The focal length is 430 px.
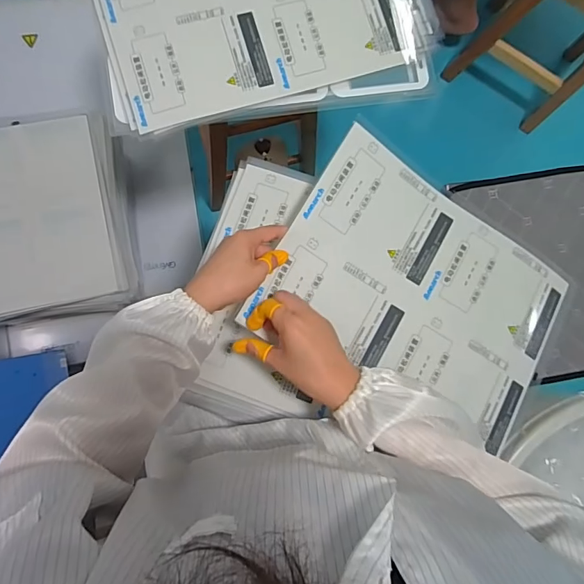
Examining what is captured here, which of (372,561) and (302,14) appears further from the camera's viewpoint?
(302,14)

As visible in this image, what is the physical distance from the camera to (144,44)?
1.728 feet

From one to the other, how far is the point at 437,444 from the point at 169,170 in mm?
965

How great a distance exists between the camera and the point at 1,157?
875 mm

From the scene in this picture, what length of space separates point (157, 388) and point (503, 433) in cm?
42.3

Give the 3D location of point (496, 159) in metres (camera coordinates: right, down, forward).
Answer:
(0.648, -0.421, 1.366)

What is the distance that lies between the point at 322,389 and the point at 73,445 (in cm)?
22.2

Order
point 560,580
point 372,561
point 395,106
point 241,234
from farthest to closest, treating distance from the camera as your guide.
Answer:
point 395,106
point 241,234
point 560,580
point 372,561

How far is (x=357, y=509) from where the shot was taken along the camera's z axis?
0.916ft

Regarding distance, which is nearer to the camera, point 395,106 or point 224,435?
point 224,435

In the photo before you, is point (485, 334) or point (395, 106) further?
point (395, 106)

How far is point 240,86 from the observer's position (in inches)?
21.08

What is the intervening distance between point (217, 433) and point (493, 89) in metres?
1.27

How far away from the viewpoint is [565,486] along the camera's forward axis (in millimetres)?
631

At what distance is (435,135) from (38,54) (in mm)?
1191

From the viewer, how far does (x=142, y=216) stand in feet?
3.69

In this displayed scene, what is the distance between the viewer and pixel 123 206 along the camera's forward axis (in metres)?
0.95

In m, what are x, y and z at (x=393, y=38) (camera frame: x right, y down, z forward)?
(0.133, -0.334, 0.555)

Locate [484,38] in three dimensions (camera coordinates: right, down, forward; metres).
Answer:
(0.490, -0.644, 1.077)

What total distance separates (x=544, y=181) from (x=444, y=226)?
11.90 inches

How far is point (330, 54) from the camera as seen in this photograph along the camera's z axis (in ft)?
1.78

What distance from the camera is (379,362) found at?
1.761 ft

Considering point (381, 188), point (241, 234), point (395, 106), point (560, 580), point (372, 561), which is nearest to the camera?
point (372, 561)
